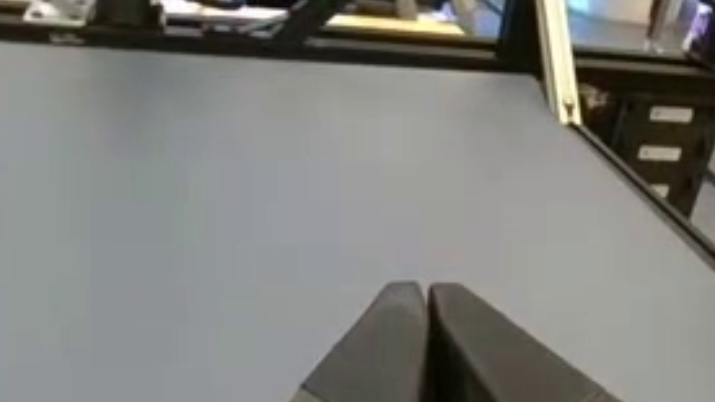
A straight line from the surface at (237,68) to the surface at (301,242) would be 29.4 cm long.
Of the surface at (252,343) and the surface at (247,151), the one nearer the lens is the surface at (252,343).
Taking depth into account, the surface at (247,151) and the surface at (560,374) are 49.2 cm apart.
By my estimate, the surface at (301,242) is 46.2 cm from the camera.
The surface at (218,154) lies at roughly 54.8 cm from the camera.
The camera's distance to the surface at (560,374) comes out to 7.9 cm.
In camera coordinates, the surface at (237,68) has a depth of 71.2 cm.
Looking through the camera, the surface at (395,81) is about 73.6 cm away.
